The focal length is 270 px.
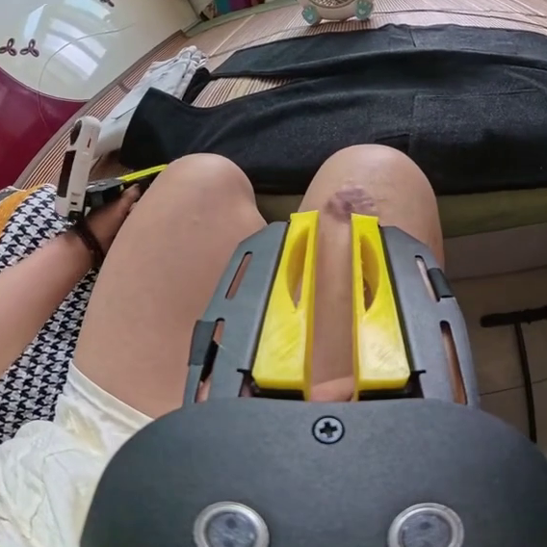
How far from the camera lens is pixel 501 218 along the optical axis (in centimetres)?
33.7

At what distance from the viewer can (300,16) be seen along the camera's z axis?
34.44 inches

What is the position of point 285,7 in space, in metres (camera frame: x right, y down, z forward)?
(-0.032, -1.580, 1.136)

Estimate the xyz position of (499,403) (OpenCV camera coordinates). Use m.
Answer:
(0.610, 0.418, 0.559)

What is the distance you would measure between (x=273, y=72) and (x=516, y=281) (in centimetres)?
99.4

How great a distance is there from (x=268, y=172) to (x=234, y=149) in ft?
0.367

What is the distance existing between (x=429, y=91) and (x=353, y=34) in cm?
44.7

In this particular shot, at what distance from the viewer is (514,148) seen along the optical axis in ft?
0.858

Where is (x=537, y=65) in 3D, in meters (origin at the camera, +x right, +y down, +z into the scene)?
(0.521, -0.410, 0.255)

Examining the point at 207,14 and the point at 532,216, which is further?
the point at 207,14

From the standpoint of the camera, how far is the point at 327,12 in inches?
26.76

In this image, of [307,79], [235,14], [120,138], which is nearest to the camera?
[307,79]

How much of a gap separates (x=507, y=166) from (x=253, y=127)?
18.62 inches

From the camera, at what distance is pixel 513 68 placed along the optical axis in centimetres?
28.1

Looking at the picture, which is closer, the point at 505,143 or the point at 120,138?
the point at 505,143

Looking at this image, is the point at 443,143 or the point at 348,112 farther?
the point at 348,112

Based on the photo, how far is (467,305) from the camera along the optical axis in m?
0.711

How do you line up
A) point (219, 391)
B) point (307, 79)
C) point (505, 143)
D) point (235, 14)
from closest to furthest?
point (219, 391), point (505, 143), point (307, 79), point (235, 14)

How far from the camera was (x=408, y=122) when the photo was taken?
0.348 m

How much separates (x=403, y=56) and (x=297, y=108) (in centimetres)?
26.1

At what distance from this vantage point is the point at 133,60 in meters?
1.221

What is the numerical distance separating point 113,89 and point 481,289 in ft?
6.245

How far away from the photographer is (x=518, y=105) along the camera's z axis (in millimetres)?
267
